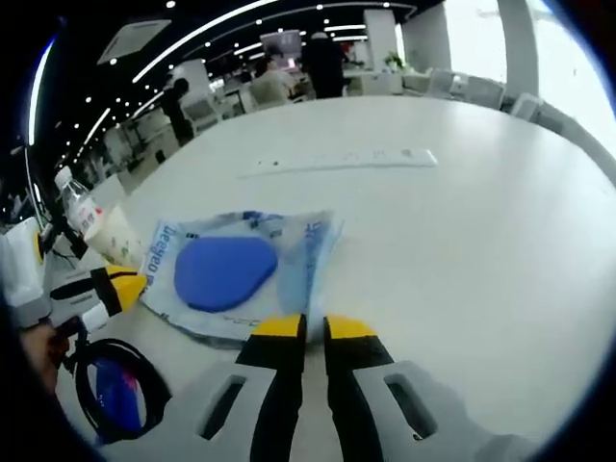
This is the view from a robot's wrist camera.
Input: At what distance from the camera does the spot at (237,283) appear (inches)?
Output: 5.6 inches
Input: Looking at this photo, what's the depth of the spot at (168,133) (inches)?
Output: 126.3 inches
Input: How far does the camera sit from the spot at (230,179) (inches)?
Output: 11.8 inches
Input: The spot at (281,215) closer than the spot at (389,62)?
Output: yes
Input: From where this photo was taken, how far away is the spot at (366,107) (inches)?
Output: 20.2 inches
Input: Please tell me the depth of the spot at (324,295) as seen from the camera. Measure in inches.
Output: 5.4 inches
